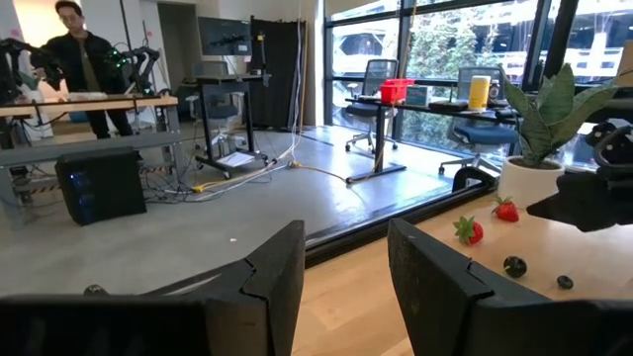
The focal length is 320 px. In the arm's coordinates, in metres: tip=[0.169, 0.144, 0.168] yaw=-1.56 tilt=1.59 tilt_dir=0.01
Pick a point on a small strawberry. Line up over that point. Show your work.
Small strawberry: at (469, 227)
Where the gripper would land: below the image
Error right in the image: about 0.204 m
Error up in the image: about 0.310 m
Image right, in the arm's axes = (cos(yaw), sin(yaw)) = (cos(-1.56), sin(-1.56)) = (0.011, -1.000)
Image up, in the arm's axes = (-sin(yaw), cos(yaw)) = (1.000, 0.011)
Move = error right * image right + error up * image up = 0.204 * (0.011, -1.000) + 0.310 * (1.000, 0.011) = (0.312, -0.201) m
Target = tip + move = (0.169, 0.144) + (0.312, -0.201) = (0.481, -0.057) m
Length of the move = sqrt(0.312^2 + (-0.201)^2) = 0.371 m
Lined up already (within 0.02 m)? 0.371 >= 0.02, so no
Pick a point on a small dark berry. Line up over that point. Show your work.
Small dark berry: at (566, 283)
Where the gripper would land: below the image
Error right in the image: about 0.277 m
Error up in the image: about 0.210 m
Image right, in the arm's axes = (cos(yaw), sin(yaw)) = (cos(-1.56), sin(-1.56)) = (0.011, -1.000)
Image up, in the arm's axes = (-sin(yaw), cos(yaw)) = (1.000, 0.011)
Move = error right * image right + error up * image up = 0.277 * (0.011, -1.000) + 0.210 * (1.000, 0.011) = (0.213, -0.275) m
Target = tip + move = (0.169, 0.144) + (0.213, -0.275) = (0.382, -0.131) m
Length of the move = sqrt(0.213^2 + (-0.275)^2) = 0.348 m
Lined up already (within 0.02 m)? 0.348 >= 0.02, so no
